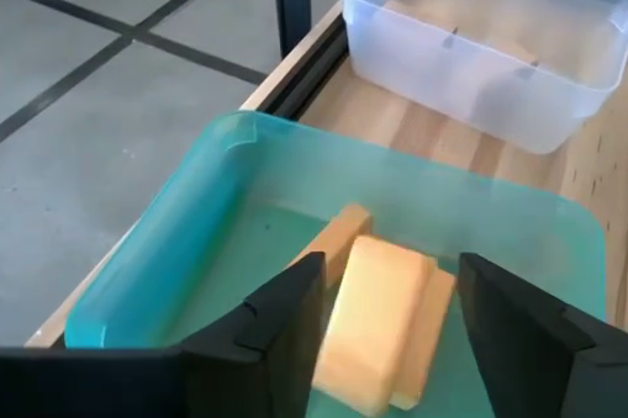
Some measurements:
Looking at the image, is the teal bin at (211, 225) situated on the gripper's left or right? Left.
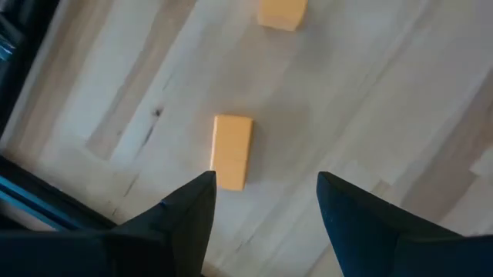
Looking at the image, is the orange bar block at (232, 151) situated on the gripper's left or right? Left.
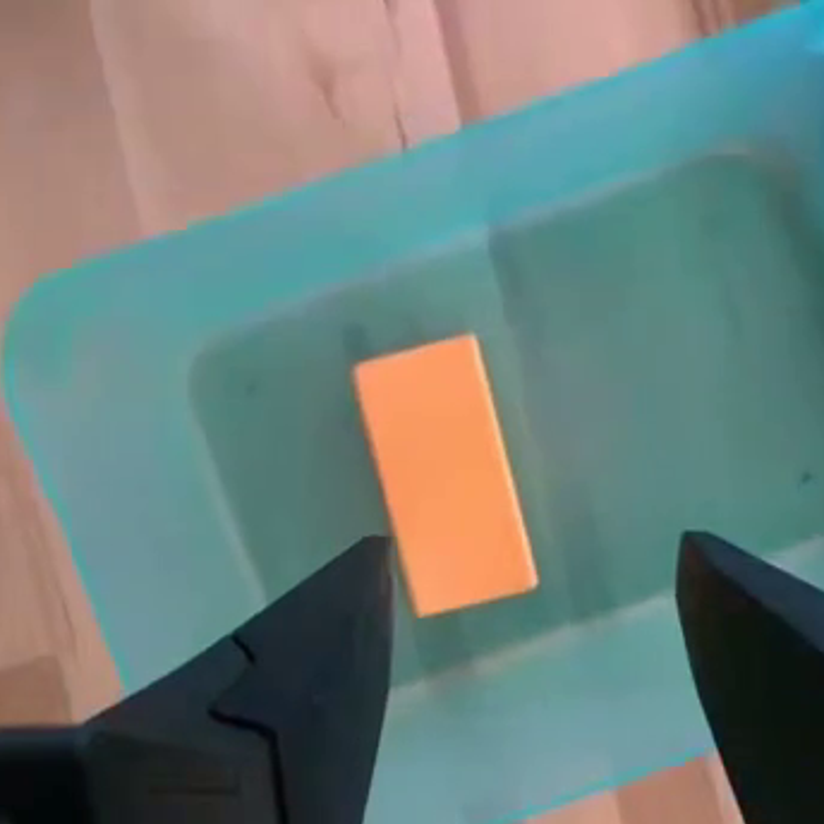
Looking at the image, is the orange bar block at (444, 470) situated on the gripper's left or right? Left.
